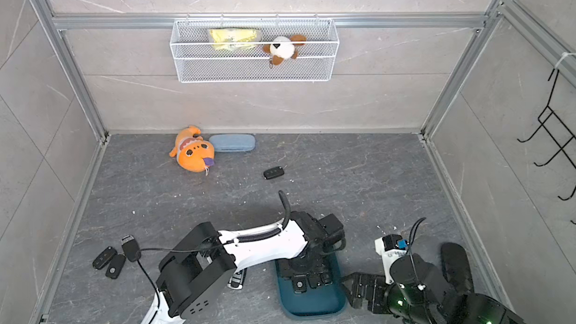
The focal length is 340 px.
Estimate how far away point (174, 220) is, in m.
1.01
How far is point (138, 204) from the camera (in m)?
1.04
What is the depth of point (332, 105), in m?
1.19
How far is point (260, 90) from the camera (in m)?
1.14
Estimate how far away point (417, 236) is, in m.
0.97
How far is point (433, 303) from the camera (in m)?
0.52
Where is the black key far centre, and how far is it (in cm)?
(276, 172), 110.5 cm
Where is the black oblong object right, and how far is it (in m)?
(455, 263), 0.880 m
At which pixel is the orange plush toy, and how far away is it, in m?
(194, 153), 1.064 m
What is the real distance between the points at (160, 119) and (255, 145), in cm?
35.8
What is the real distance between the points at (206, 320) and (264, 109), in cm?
69.5
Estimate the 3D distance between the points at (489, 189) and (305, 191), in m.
0.52
